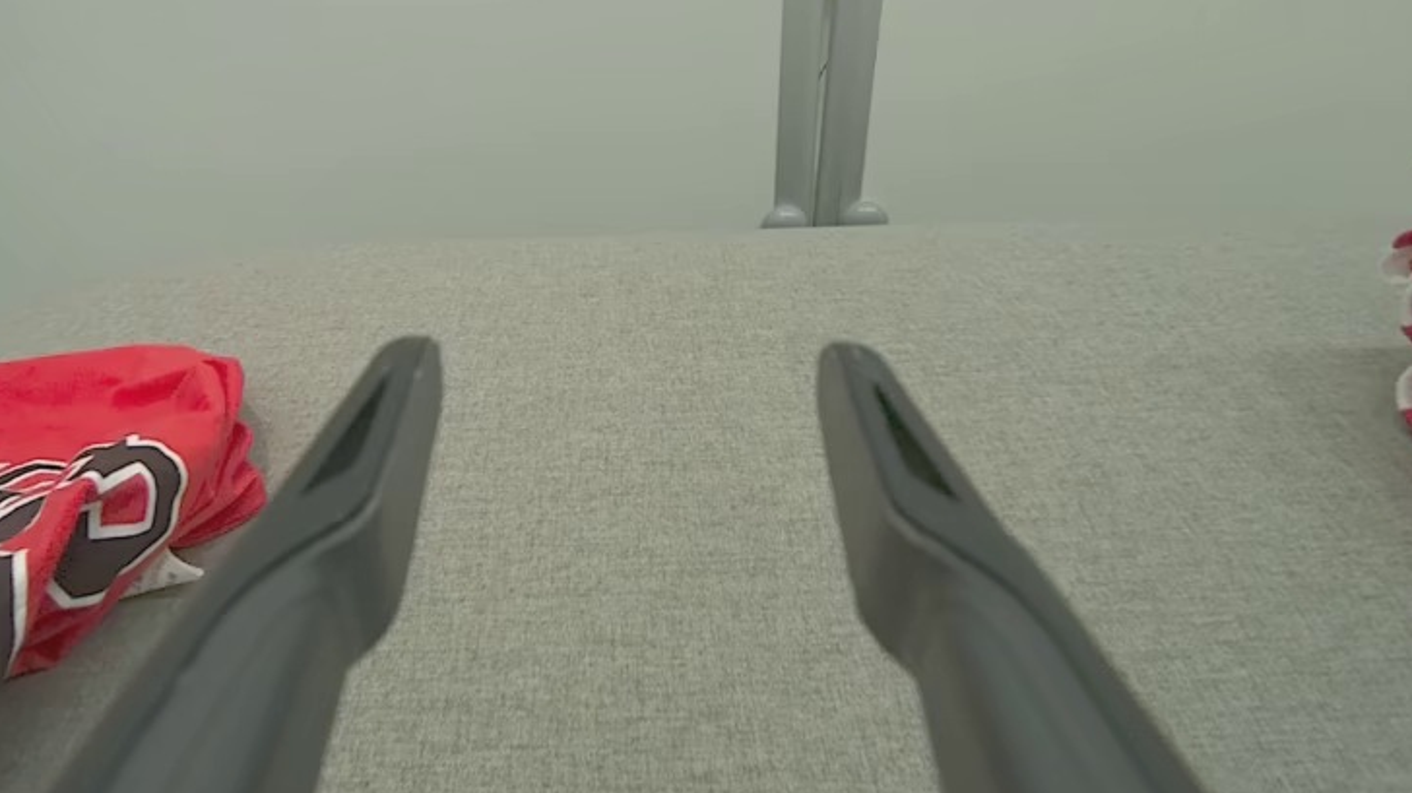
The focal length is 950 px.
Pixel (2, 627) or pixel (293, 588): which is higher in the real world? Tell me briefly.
Of pixel (2, 627) and pixel (293, 588), pixel (293, 588) is higher.

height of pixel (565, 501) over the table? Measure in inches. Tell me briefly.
Measured up from the table, pixel (565, 501) is at 0.0 inches.

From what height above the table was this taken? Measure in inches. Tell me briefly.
The camera is 8.0 inches above the table.

